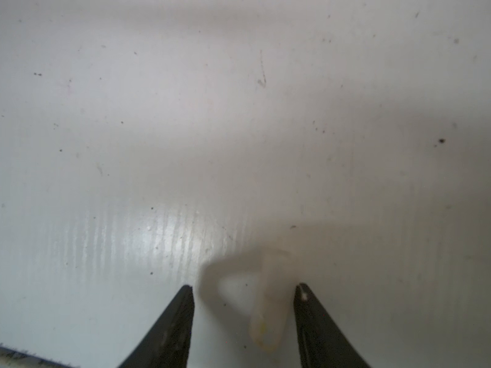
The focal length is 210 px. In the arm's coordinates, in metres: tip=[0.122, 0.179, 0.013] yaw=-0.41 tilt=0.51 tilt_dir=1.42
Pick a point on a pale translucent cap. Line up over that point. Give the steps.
Pale translucent cap: at (271, 306)
Spot straight below the gripper: (243, 290)
Error right in the picture ≈ 0.013 m
Error up in the picture ≈ -0.007 m
Picture right, in the arm's axes = (cos(yaw), sin(yaw)) = (cos(-0.41), sin(-0.41)) = (0.917, -0.399)
Picture up, in the arm's axes = (-sin(yaw), cos(yaw)) = (0.399, 0.917)
Move = error right × picture right + error up × picture up = 0.013 × (0.917, -0.399) + (-0.007) × (0.399, 0.917) = (0.009, -0.012) m
Target = tip + move = (0.122, 0.179) + (0.009, -0.012) = (0.131, 0.167) m
Length of the move = √(0.009² + (-0.012)²) = 0.015 m
Already lined up (within 0.02 m)? 0.015 < 0.02, so yes
